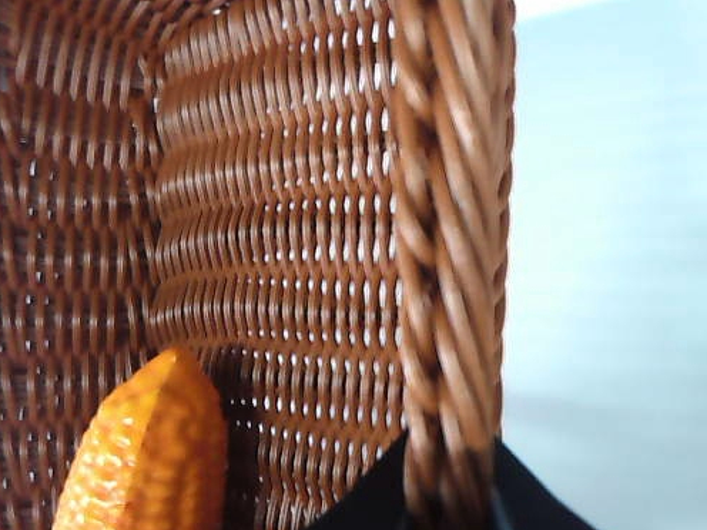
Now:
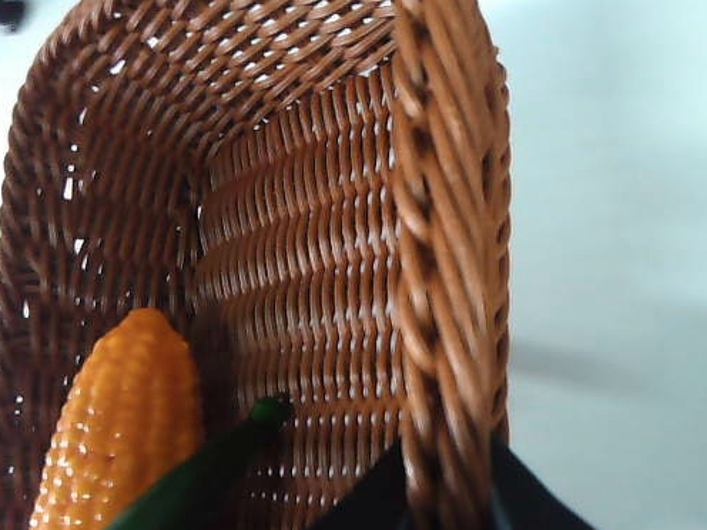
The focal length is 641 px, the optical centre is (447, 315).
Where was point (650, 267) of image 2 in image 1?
[516, 321]
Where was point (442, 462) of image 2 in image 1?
moved
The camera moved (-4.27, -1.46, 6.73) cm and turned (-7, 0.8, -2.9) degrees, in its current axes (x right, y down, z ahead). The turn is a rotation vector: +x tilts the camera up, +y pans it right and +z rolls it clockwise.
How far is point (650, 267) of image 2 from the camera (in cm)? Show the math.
Match in image 1: (516, 321)
Lens distortion: small
With the camera's turn undone = (516, 321) rotated by (7, -0.8, 2.9) degrees = (509, 246)
Shift in x = 509 - 650 = -141 px
Pixels from centre = 509 - 447 = 62 px
Depth = (focal length × move right - pixels from centre × move ahead) / shift = (641 × (-4.27) - 62 × 6.73) / (-141) = (-2737.07 - 417.26) / (-141) = -3154.33 / (-141) = 22.4 cm
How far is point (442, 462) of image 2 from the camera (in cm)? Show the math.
Match in image 1: it moved, so can't triangulate
Depth ≈ 9.9 cm
